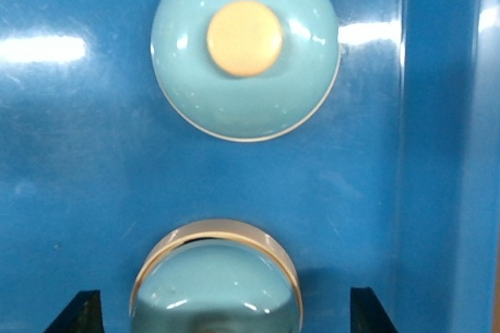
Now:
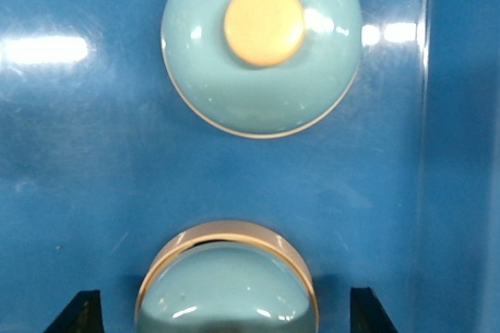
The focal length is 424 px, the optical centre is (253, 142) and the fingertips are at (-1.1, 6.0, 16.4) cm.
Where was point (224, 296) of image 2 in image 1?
[212, 290]
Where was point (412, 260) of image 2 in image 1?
[392, 255]
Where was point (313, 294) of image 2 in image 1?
[298, 288]
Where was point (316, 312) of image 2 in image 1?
[300, 305]
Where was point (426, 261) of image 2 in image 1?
[405, 256]
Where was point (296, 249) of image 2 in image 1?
[282, 246]
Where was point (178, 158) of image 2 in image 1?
[169, 161]
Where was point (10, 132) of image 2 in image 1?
[9, 137]
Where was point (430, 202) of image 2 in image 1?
[408, 202]
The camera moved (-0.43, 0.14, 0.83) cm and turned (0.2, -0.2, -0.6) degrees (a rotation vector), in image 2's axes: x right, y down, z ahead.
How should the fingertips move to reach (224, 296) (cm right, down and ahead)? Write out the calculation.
Same point in image 1: (212, 290)
Lens distortion: small
With the camera's turn undone = (212, 290) rotated by (-0.2, 0.2, 0.6) degrees = (212, 291)
Disparity in x = 212 - 224 = -12 px
Pixels from centre = 212 - 253 = -41 px
Depth = (focal length * move right - pixels from centre * move ahead) / disparity = (424 * (-0.43) - (-41) * 0.83) / (-12) = (-182.32 - (-34.03)) / (-12) = -148.29 / (-12) = 12.4 cm
Right of the camera = (x - centre x) * depth / focal length = (224 - 253) * 12.4 / 424 = -0.8 cm
Down from the camera = (y - centre y) * depth / focal length = (296 - 142) * 12.4 / 424 = 4.5 cm
Offset = (right, down, depth) - fingertips = (-0.8, 4.5, 12.4) - (-1.1, 6.0, 16.4) = (0.3, -1.5, -4.0) cm
Would closing now pinch that exact spot? no
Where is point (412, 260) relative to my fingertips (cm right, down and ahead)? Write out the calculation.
Same point in image 1: (392, 255)
Lens distortion: small
With the camera's turn undone = (392, 255) rotated by (-0.2, 0.2, 0.6) degrees = (393, 258)
Disparity in x = 393 - 412 = -19 px
Pixels from centre = 393 - 253 = 140 px
Depth = (focal length * move right - pixels from centre * move ahead) / disparity = (424 * (-0.43) - 140 * 0.83) / (-19) = (-182.32 - 116.2) / (-19) = -298.52 / (-19) = 15.7 cm
Right of the camera = (x - centre x) * depth / focal length = (412 - 253) * 15.7 / 424 = 5.9 cm
Down from the camera = (y - centre y) * depth / focal length = (260 - 142) * 15.7 / 424 = 4.4 cm
Offset = (right, down, depth) - fingertips = (5.9, 4.4, 15.7) - (-1.1, 6.0, 16.4) = (7.0, -1.6, -0.7) cm
Would closing now pinch that exact spot? no
